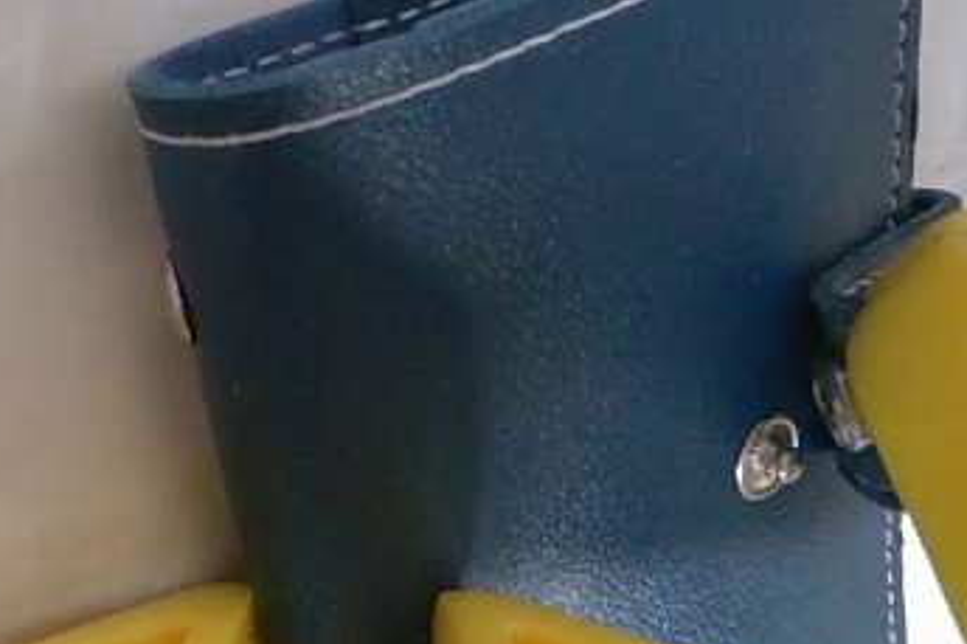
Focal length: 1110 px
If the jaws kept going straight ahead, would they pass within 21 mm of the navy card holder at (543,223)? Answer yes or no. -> no
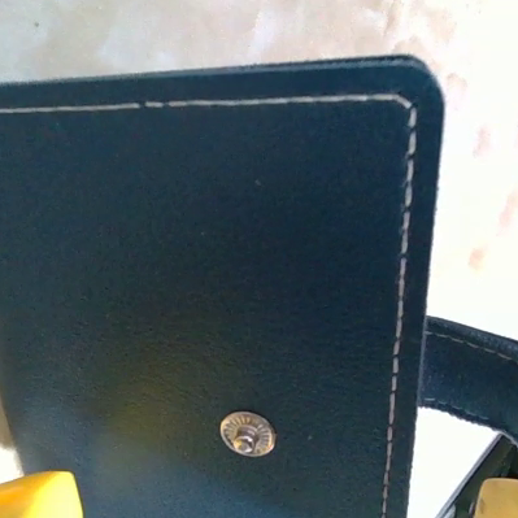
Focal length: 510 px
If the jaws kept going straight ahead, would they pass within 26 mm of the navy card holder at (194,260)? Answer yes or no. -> no
